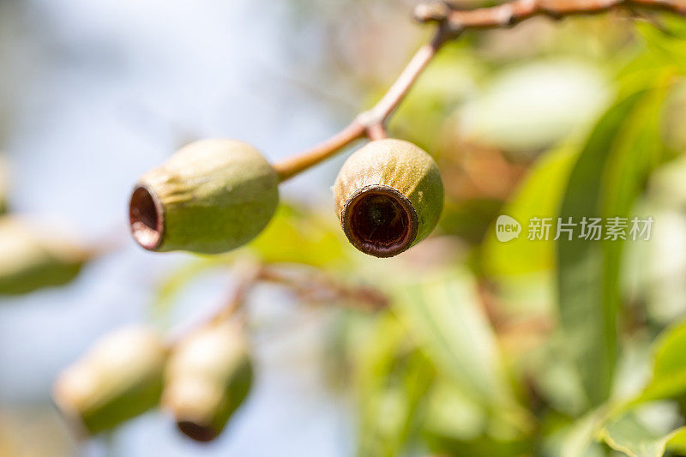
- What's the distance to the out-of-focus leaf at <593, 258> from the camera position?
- 21.7 centimeters
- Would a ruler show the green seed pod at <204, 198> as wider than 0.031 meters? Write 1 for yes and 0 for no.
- 0
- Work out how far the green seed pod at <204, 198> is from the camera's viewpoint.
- 16.8 centimeters
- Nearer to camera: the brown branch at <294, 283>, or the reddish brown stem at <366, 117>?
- the reddish brown stem
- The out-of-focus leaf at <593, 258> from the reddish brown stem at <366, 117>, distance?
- 6.5 centimeters
